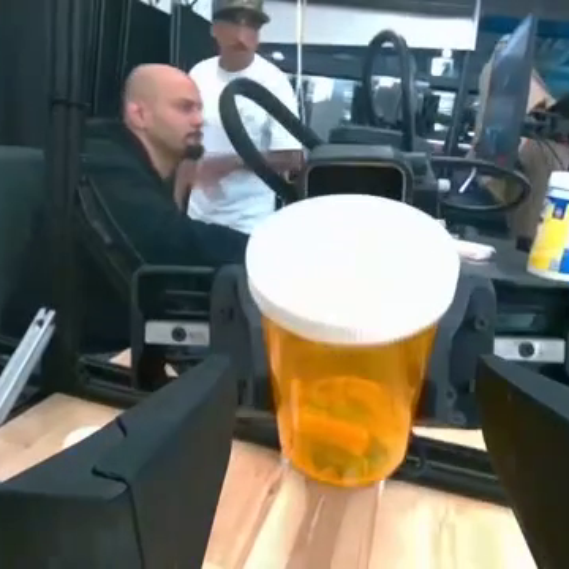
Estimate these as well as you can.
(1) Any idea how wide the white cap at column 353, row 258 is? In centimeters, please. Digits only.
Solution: 4.5
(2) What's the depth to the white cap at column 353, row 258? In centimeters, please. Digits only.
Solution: 11.2
